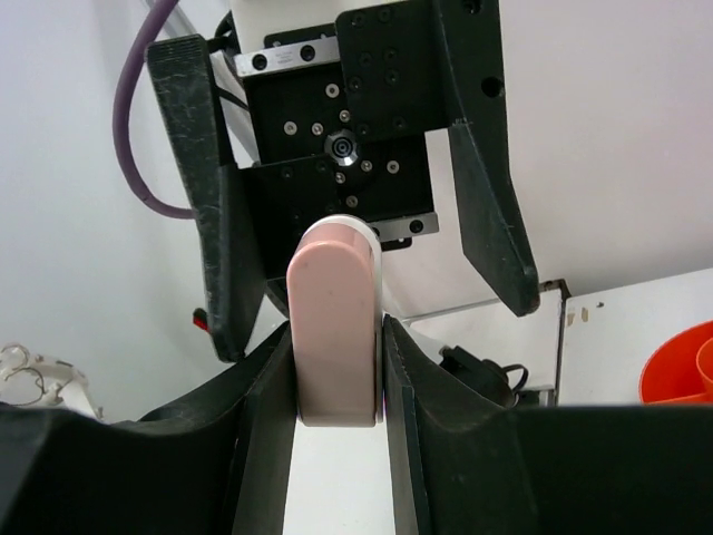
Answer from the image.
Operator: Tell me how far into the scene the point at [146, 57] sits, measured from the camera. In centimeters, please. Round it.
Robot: 16 centimeters
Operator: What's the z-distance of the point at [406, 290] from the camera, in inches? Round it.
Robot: 32 inches
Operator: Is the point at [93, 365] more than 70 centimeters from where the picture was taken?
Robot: yes
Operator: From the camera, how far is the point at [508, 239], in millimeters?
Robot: 123 millimeters
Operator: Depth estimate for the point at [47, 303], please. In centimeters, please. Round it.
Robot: 143 centimeters
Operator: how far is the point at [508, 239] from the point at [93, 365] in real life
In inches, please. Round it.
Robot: 71 inches
